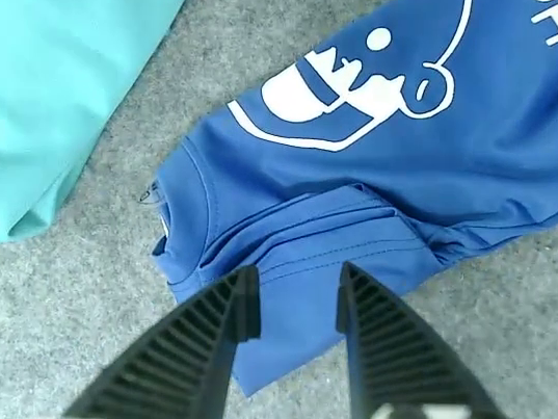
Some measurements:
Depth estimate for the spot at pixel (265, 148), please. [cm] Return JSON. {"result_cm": 24.0}
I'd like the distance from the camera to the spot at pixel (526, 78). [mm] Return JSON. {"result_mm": 222}
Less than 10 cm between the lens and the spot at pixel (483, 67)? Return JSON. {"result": false}
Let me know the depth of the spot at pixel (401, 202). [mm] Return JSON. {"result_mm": 239}
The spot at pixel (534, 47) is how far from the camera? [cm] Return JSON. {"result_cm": 22.0}
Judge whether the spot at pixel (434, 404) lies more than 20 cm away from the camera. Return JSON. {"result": false}
